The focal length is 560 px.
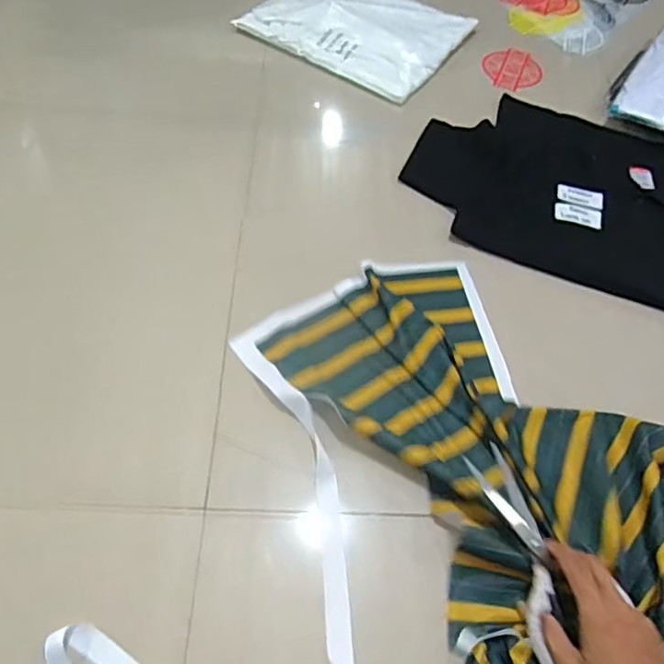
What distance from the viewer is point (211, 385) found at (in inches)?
24.40

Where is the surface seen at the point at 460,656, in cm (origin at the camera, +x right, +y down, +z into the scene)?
(11.3, 28.6, 48.2)

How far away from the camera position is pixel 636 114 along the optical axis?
872 mm

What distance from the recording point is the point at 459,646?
1.582 feet

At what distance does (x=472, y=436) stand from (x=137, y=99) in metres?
0.799

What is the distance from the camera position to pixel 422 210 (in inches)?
33.51

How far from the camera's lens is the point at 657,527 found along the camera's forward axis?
0.539 m

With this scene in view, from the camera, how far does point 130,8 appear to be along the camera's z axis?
3.633ft

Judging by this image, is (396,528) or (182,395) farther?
(182,395)

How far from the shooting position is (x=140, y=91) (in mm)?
991

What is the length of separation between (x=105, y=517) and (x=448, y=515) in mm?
336

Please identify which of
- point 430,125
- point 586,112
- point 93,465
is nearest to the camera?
point 93,465

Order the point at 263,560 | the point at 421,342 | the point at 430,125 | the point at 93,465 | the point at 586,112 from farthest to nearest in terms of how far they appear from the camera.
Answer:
the point at 586,112, the point at 430,125, the point at 421,342, the point at 93,465, the point at 263,560

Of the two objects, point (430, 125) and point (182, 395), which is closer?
point (182, 395)

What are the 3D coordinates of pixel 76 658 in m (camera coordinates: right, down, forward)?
(-0.214, 0.275, 0.460)

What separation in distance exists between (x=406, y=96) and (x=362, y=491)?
64.7 centimetres

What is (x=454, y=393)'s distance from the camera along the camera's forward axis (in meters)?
0.618

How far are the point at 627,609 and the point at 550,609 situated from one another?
5.9cm

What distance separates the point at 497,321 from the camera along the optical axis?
81.8 centimetres

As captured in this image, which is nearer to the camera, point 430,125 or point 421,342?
point 421,342

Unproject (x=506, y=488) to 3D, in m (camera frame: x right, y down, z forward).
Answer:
(0.165, 0.148, 0.524)

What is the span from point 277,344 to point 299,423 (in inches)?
4.22

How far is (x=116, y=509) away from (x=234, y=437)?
133 millimetres
